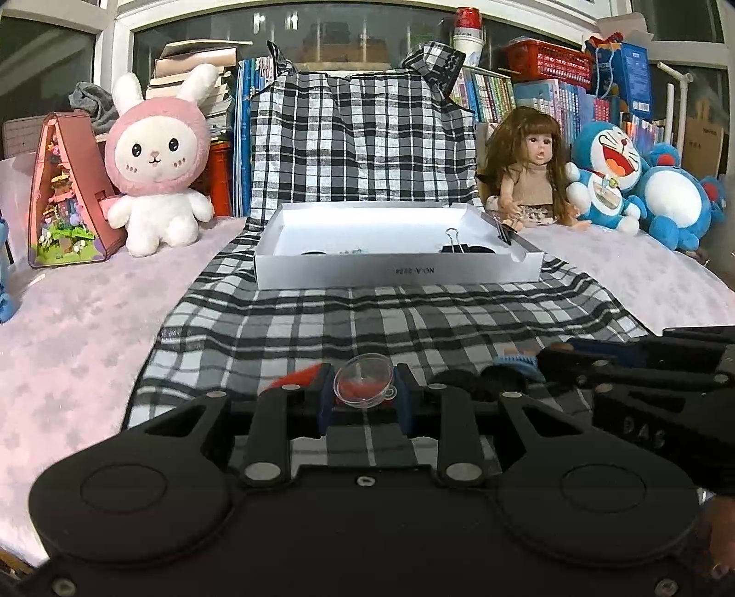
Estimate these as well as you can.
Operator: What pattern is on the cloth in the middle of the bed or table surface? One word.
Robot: Plaid
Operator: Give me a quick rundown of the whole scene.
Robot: A black gripper is holding a small clear round item over a black and white cloth, with a shallow white box further back. Plush toys and a doll sit on either side on a pale pink cover. Behind them are rows of books, a red basket and windows.
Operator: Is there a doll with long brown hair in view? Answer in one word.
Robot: Yes
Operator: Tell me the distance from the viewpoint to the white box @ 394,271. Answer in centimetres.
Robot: Roughly 32.6 centimeters from the viewpoint.
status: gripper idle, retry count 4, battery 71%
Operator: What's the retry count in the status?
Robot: The retry count is 4.
